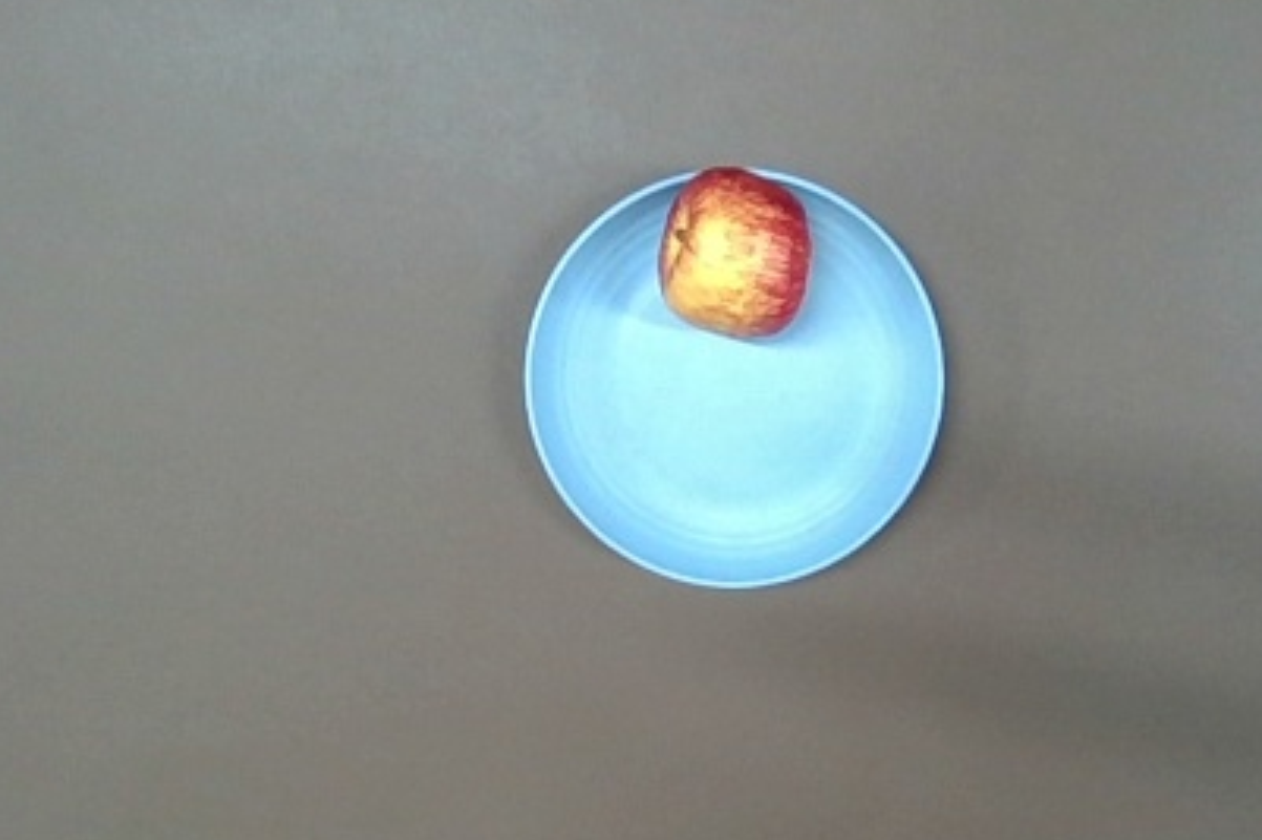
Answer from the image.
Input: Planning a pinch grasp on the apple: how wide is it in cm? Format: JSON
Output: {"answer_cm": 6.6}
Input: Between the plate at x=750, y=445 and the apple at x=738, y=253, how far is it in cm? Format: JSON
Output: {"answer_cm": 11.2}
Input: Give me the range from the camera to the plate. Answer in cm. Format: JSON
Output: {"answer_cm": 61.1}
